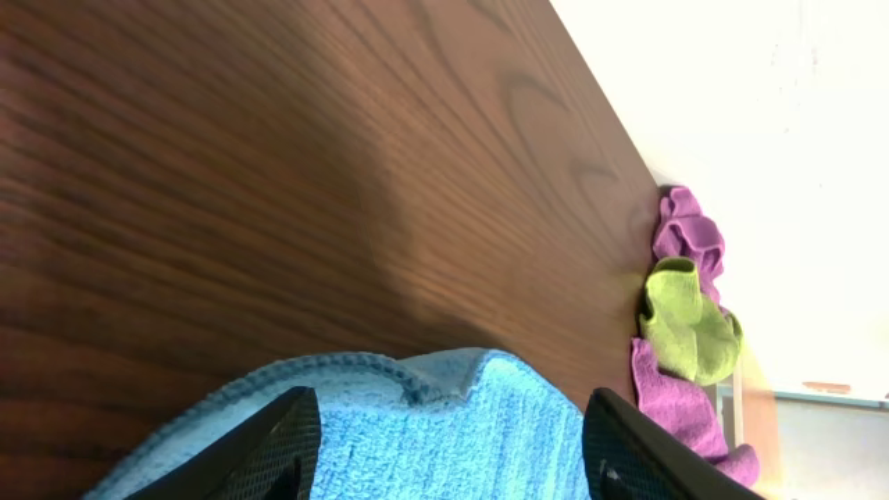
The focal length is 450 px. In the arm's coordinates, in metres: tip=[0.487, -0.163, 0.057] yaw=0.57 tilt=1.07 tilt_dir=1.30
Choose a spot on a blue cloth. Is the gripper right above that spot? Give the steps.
Blue cloth: pixel (449, 425)
Spot straight below the gripper: (279, 386)
Gap right in the picture ≈ 0.083 m
Gap up in the picture ≈ -0.025 m
Picture right, in the arm's axes = (cos(yaw), sin(yaw)) = (cos(0.57), sin(0.57)) = (0.842, 0.540)
Picture up, in the arm's axes = (-sin(yaw), cos(yaw)) = (-0.540, 0.842)
Move = gap right · picture right + gap up · picture up = 0.083 · (0.842, 0.540) + (-0.025) · (-0.540, 0.842) = (0.083, 0.024) m
Target = tip + move = (0.487, -0.163) + (0.083, 0.024) = (0.570, -0.139) m
Distance to move = √(0.083² + 0.024²) = 0.086 m
Lined up (within 0.02 m)? 0.086 ≥ 0.02, so no
